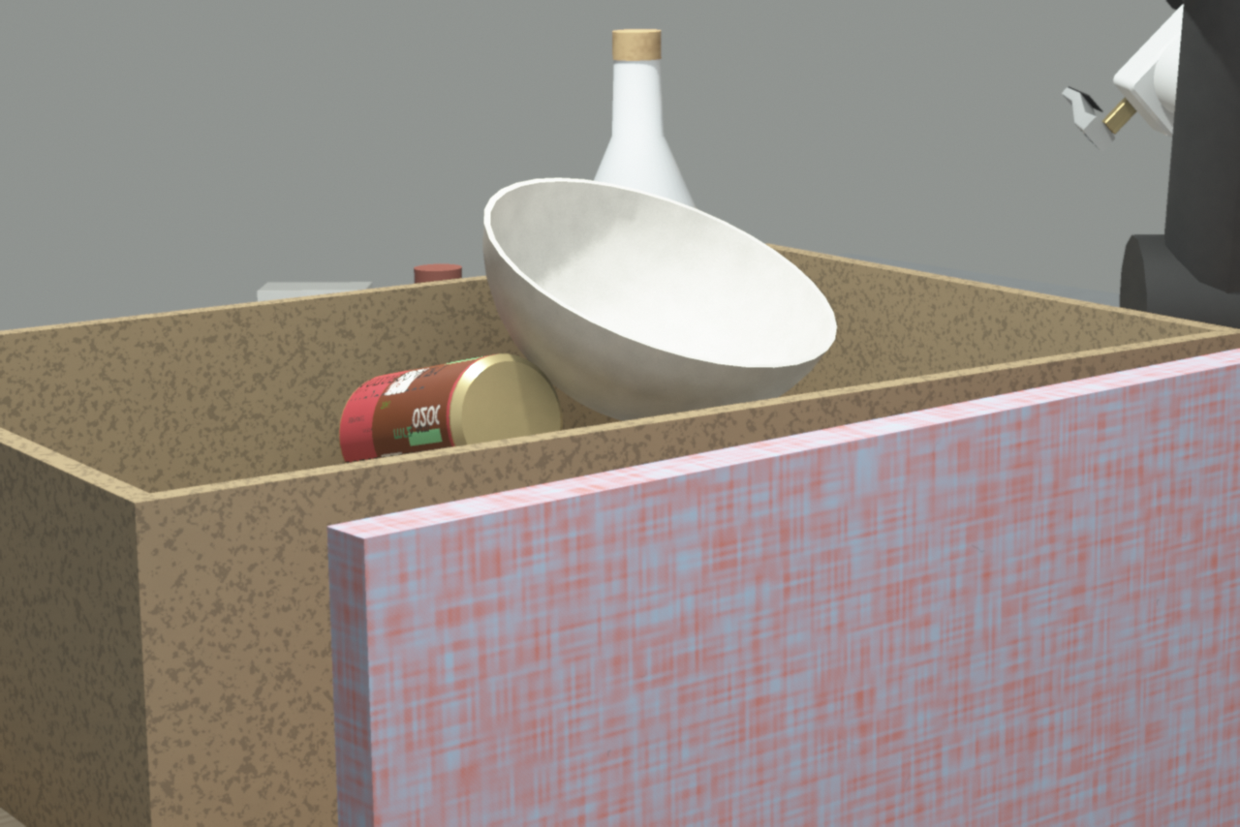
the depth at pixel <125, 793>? 42.8 inches from the camera.
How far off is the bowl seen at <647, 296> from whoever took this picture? The camera is 58.6 inches from the bowl seen at <647, 296>.
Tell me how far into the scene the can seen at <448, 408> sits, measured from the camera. About 53.1 inches.
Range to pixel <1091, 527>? I'd say 40.0 inches.
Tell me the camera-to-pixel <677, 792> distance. About 35.6 inches from the camera.
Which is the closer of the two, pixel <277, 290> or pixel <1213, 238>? Pixel <1213, 238>, it seems.
